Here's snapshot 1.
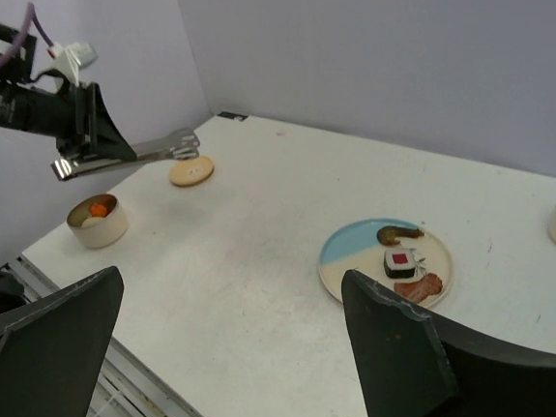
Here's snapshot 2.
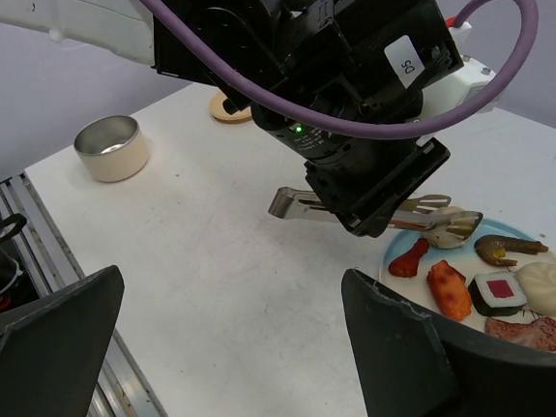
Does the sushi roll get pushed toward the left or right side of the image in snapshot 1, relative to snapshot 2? left
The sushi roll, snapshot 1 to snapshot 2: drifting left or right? right
